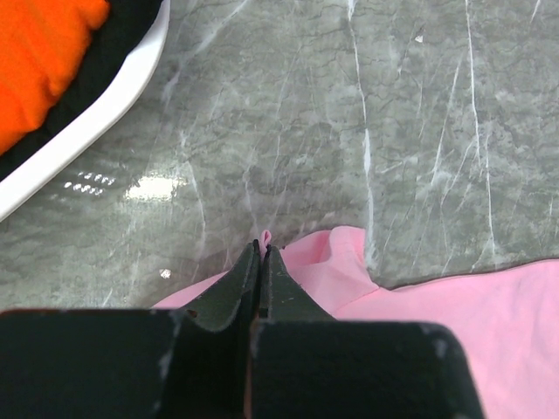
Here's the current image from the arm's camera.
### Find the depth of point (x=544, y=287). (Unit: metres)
0.296 metres

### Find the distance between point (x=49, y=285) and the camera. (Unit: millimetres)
207 millimetres

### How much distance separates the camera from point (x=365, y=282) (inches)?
9.9 inches

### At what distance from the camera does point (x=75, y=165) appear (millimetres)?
207 millimetres

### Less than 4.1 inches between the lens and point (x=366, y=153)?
no

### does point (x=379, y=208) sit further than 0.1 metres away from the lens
yes

